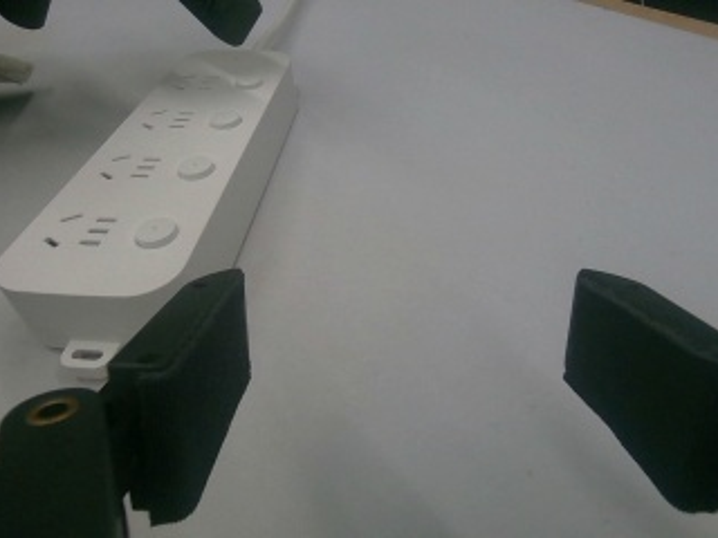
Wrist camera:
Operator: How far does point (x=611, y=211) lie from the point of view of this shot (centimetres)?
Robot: around 22.8 cm
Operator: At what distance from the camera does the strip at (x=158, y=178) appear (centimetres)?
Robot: around 19.9 cm
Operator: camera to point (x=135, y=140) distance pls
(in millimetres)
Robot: around 222 mm
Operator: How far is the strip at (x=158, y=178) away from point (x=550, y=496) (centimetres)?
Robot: around 18.1 cm
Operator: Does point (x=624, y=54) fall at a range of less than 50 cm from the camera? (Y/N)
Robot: Y
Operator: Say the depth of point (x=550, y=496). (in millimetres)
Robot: around 137 mm
